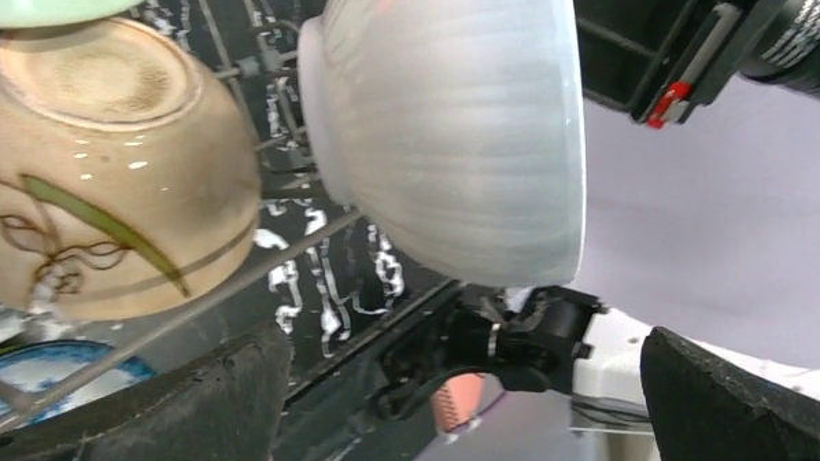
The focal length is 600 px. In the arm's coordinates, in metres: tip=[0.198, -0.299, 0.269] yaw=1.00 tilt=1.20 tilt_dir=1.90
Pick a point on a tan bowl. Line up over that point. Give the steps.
Tan bowl: pixel (81, 180)
Spot straight below the gripper: (179, 303)
Gap right in the image ≈ -0.036 m
Gap up in the image ≈ 0.041 m
Image right, in the arm's axes = (cos(yaw), sin(yaw)) = (cos(1.00), sin(1.00)) = (0.540, 0.841)
Image up, in the arm's axes = (-sin(yaw), cos(yaw)) = (-0.841, 0.540)
Move = gap right * image right + gap up * image up = -0.036 * (0.540, 0.841) + 0.041 * (-0.841, 0.540) = (-0.054, -0.008) m
Goal = tip + move = (0.198, -0.299) + (-0.054, -0.008) = (0.144, -0.307) m
Length of the move = sqrt((-0.054)^2 + (-0.008)^2) = 0.055 m
Lined up before moving (within 0.02 m)? 0.055 >= 0.02, so no
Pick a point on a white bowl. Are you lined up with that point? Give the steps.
White bowl: pixel (440, 50)
Spot straight below the gripper: (179, 303)
Gap right in the image ≈ -0.025 m (measured in the arm's xy plane; from this camera angle, the point appears right of the landing spot)
Gap up in the image ≈ 0.063 m
Image right, in the arm's axes = (cos(yaw), sin(yaw)) = (cos(1.00), sin(1.00)) = (0.540, 0.841)
Image up, in the arm's axes = (-sin(yaw), cos(yaw)) = (-0.841, 0.540)
Move = gap right * image right + gap up * image up = -0.025 * (0.540, 0.841) + 0.063 * (-0.841, 0.540) = (-0.066, 0.013) m
Goal = tip + move = (0.198, -0.299) + (-0.066, 0.013) = (0.132, -0.286) m
Length of the move = sqrt((-0.066)^2 + 0.013^2) = 0.067 m
Lined up (within 0.02 m)? 0.067 >= 0.02, so no
